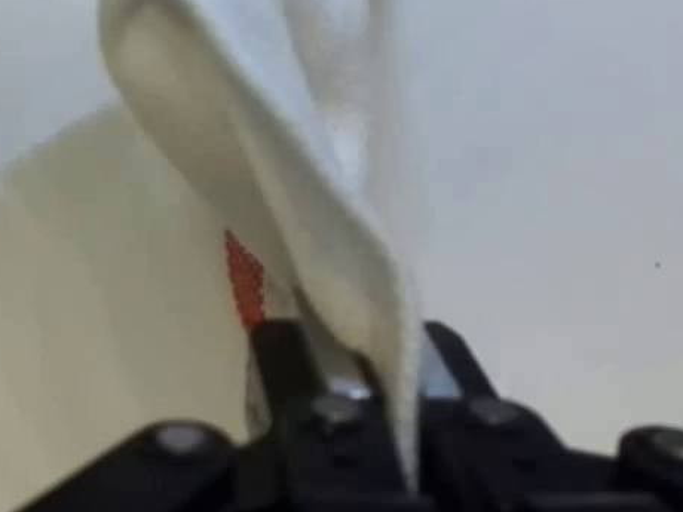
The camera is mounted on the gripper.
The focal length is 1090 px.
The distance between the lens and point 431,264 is 432 mm.
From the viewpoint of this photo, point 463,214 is 435 mm away.
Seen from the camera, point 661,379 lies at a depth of 450 mm.
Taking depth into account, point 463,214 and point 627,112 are 76 mm apart.
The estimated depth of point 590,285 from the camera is 445 mm.
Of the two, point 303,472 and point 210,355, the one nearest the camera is point 303,472.
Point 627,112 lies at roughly 449 mm from the camera.
